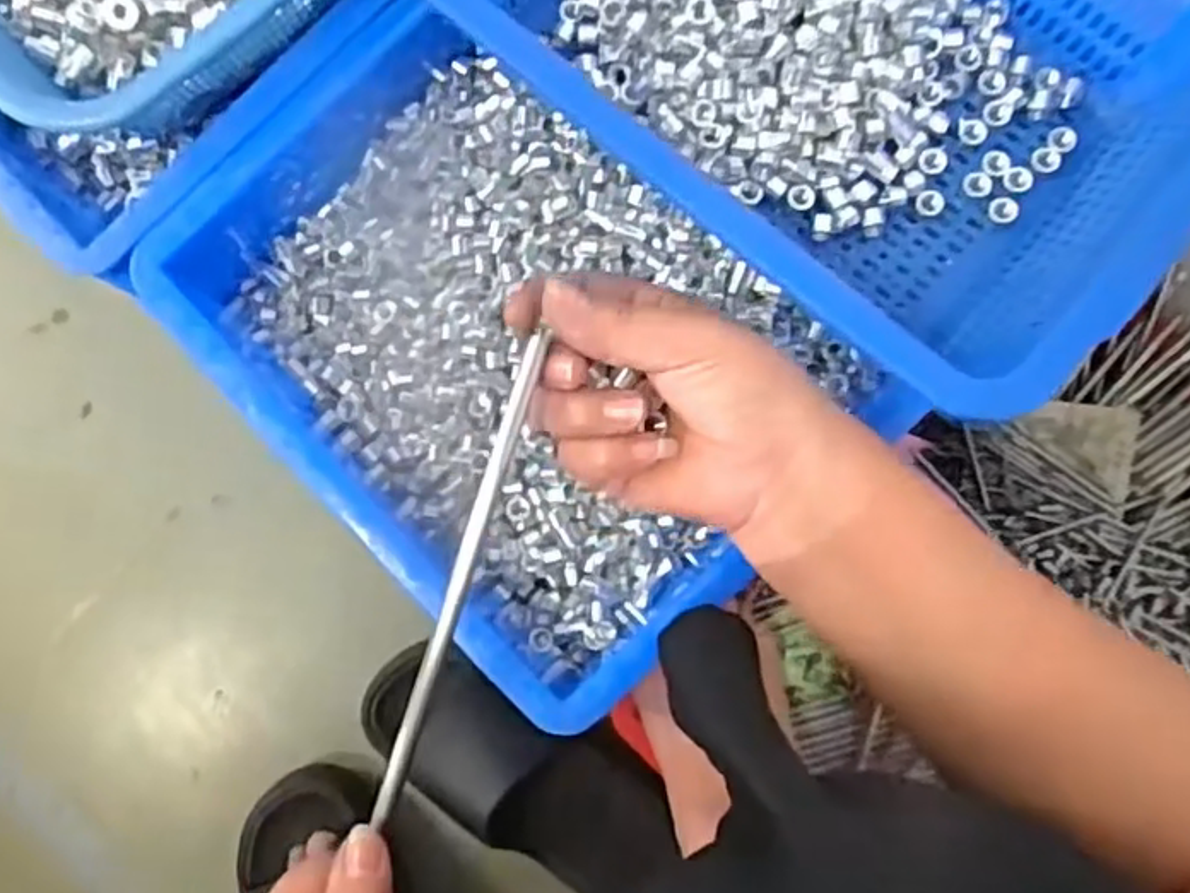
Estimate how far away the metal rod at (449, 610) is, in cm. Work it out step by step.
Edge pixels: (542, 327), (374, 830)
Actual size: about 19.8 cm
Size in pixels = sqrt((542 - 374)^2 + (830 - 327)^2) = 530 px
Focal length: about 980 px
Depth = focal length * actual size / size in pixels = 980 * 19.8 / 530 = 36.6 cm
